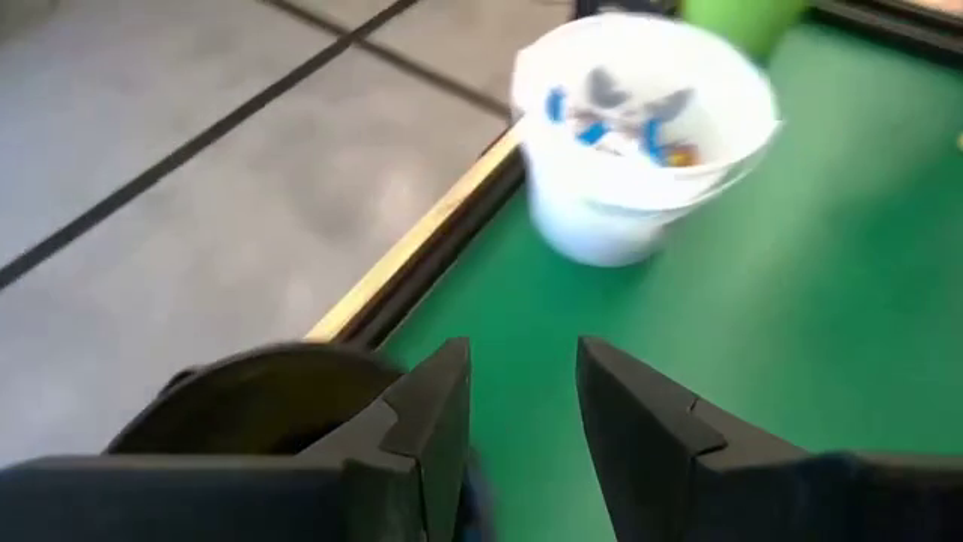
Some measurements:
Operator: L/R offset to the black bucket located at <249, 398> from the tips?
A) left 115 mm
B) right 115 mm
Robot: A
Operator: Tell me whether the hand should shift up or down, as the wrist camera sees it, to point at the black bucket located at <249, 398>.
A) up
B) down
Robot: B
Operator: Compute the depth of the black bucket located at <249, 398> in camera coordinates.
A) 214 mm
B) 100 mm
C) 46 mm
D) 21 mm
Robot: A
